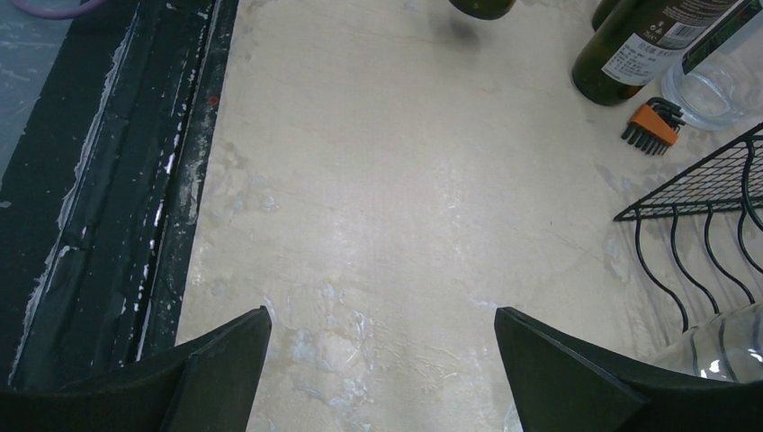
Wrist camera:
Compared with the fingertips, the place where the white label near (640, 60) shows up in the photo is higher.
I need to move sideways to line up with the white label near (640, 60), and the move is 24.2 cm right.
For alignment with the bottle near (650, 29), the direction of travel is right.
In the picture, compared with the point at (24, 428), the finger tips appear higher.
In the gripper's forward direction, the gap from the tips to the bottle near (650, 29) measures 27.5 cm.
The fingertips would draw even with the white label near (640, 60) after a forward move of 28.1 cm.
